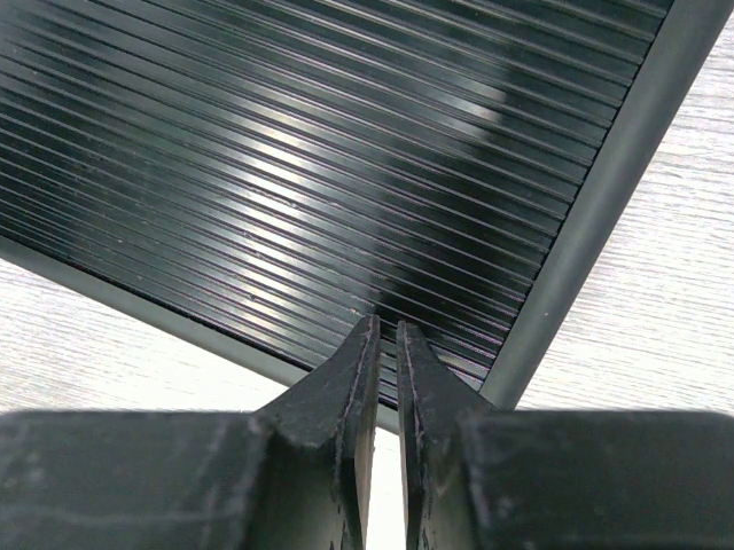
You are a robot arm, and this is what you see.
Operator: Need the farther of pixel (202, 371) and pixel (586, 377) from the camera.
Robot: pixel (202, 371)
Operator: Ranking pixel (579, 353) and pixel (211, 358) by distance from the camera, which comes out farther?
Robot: pixel (211, 358)
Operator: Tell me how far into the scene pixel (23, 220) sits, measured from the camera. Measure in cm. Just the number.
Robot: 17.8
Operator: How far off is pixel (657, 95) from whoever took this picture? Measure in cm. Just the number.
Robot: 11.7
